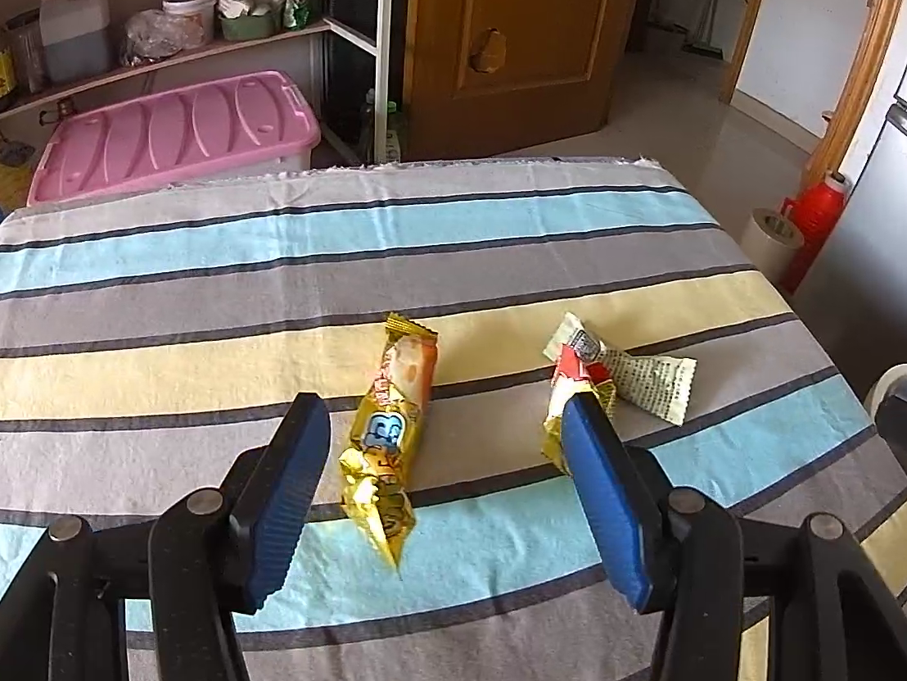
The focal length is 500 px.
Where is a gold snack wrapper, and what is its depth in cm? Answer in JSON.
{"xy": [375, 461], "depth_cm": 18.5}
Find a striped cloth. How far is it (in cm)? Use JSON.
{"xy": [120, 342], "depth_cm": 22.8}
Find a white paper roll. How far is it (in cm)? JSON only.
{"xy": [771, 239], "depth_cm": 84.0}
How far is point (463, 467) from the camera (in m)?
0.204
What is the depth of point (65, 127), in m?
0.783
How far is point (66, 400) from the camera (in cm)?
19.6
